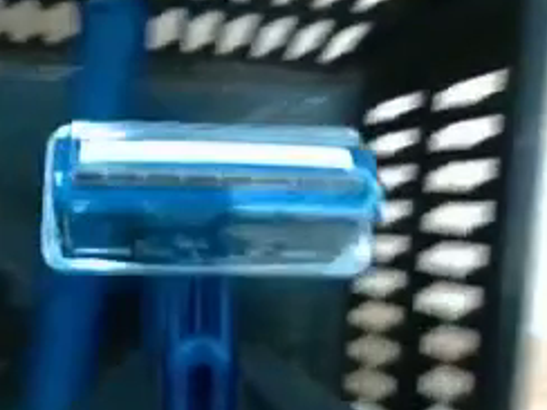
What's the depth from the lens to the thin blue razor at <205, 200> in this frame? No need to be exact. 9 cm
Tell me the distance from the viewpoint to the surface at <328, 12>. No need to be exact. 13 cm
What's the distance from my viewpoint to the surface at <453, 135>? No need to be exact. 13 cm
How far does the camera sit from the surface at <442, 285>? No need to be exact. 13 cm
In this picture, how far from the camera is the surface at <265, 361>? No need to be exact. 10 cm
